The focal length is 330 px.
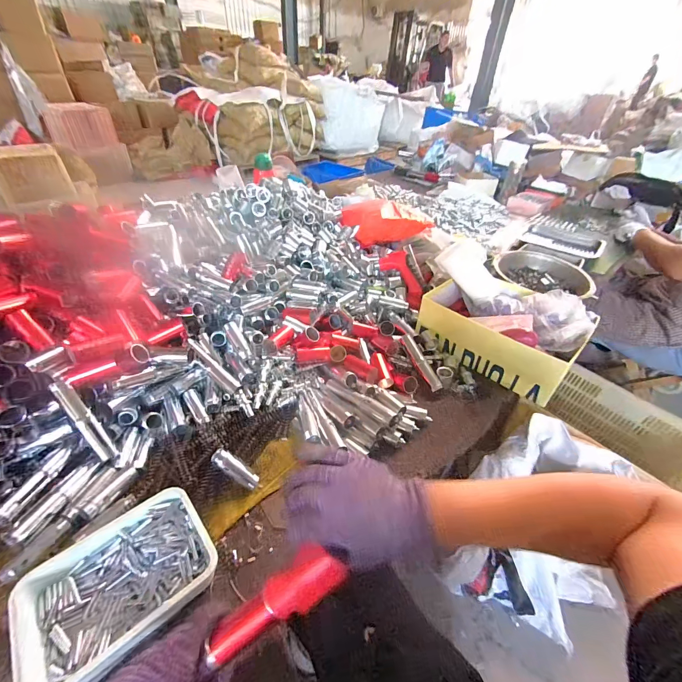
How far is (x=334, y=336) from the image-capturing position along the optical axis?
2.094 feet

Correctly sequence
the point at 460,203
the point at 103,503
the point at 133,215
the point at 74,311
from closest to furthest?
the point at 103,503, the point at 74,311, the point at 133,215, the point at 460,203

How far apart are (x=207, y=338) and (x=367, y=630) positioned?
0.499 m

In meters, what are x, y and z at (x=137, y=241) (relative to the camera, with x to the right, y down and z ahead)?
(-0.383, -0.188, 0.621)

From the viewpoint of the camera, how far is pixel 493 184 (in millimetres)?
1462

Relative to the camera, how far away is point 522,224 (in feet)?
3.915

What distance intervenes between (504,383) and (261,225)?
23.52 inches

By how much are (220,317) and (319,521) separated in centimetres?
42.6

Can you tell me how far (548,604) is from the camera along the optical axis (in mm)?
751

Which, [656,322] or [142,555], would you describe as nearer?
[142,555]

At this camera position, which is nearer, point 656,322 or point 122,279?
point 122,279

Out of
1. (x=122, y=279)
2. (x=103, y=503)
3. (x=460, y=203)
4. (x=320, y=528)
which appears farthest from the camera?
(x=460, y=203)

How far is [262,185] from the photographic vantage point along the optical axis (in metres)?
0.808

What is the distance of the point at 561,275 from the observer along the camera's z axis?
2.645 ft

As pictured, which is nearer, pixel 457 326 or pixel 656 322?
pixel 457 326

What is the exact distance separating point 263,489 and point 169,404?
0.205 m

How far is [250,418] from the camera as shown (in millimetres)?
511

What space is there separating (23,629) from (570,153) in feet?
6.664

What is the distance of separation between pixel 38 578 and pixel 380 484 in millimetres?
375

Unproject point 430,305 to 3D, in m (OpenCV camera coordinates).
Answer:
(0.184, -0.072, 0.677)

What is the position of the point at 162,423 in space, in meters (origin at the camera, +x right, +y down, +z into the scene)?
(-0.276, 0.127, 0.510)

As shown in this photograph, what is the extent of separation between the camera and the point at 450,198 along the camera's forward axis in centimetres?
148.1

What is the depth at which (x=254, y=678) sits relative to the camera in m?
0.699
